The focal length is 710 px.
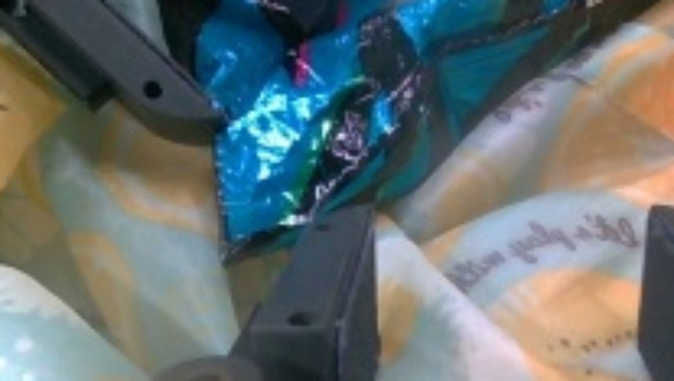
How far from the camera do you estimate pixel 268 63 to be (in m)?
0.15

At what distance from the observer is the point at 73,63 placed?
0.424ft

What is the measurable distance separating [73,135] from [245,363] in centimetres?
8.4

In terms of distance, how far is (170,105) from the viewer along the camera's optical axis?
0.12m

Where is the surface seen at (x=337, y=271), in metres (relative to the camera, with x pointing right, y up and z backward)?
(0.000, -0.009, -0.081)

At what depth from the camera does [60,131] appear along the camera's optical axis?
0.451 feet

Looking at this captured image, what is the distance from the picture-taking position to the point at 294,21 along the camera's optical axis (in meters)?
0.14

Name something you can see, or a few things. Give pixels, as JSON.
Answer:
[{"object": "cloth", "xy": [525, 301]}]

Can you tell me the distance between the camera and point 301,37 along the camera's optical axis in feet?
0.48

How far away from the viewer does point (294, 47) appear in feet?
0.48

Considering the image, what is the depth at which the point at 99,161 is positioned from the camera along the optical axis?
0.14m

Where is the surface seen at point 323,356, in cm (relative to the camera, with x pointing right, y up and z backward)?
(-0.1, -1.6, -7.0)
